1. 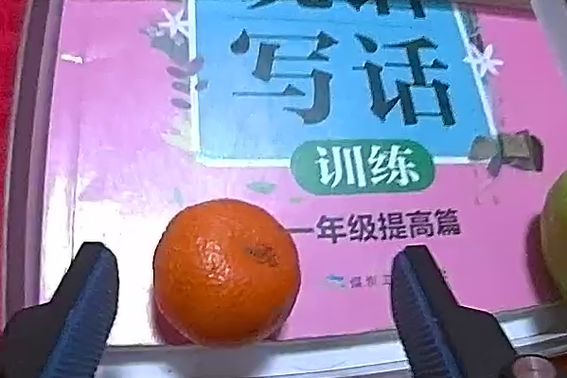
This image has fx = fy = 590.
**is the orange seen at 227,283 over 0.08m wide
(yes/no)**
no

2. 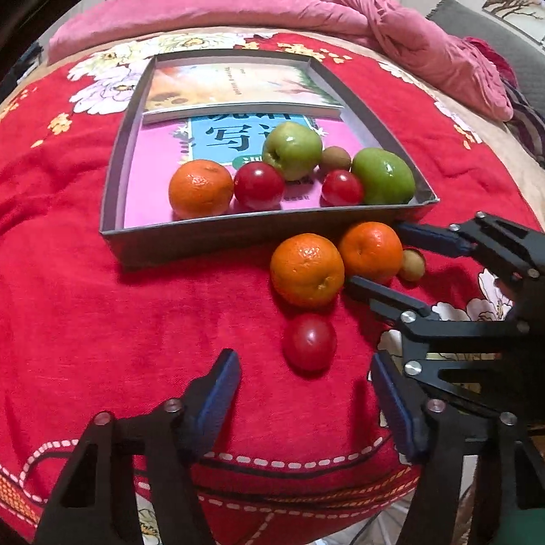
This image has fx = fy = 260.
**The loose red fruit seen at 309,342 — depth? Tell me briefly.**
Around 0.129m.

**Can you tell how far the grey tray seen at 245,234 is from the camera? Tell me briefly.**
That's 0.135m.

